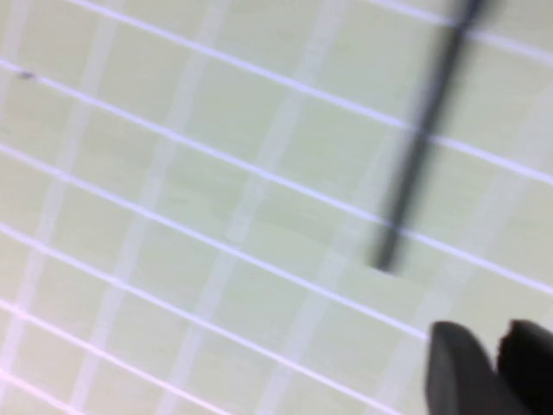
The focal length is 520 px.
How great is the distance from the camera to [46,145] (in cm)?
23.0

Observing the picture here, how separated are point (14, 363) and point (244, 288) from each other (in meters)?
0.119

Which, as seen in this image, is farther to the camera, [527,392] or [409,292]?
[409,292]

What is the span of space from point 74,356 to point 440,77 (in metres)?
0.204

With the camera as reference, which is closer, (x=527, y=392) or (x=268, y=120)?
(x=527, y=392)

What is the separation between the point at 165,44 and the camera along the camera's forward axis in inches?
8.46

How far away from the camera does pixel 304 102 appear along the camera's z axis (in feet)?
0.698

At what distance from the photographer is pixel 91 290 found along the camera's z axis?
24.0cm

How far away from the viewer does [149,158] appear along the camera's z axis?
0.738ft

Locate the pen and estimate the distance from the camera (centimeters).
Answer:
(421, 143), 21.2 centimeters

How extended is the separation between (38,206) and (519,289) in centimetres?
21.2

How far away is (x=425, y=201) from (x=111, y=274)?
0.467ft

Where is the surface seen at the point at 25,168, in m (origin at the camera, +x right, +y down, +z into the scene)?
(-0.108, -0.020, 0.233)

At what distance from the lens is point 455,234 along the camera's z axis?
21.7 cm

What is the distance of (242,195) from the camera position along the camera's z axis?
0.223m

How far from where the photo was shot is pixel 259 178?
0.221 meters

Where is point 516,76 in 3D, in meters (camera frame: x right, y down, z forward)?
(0.095, -0.053, 0.202)
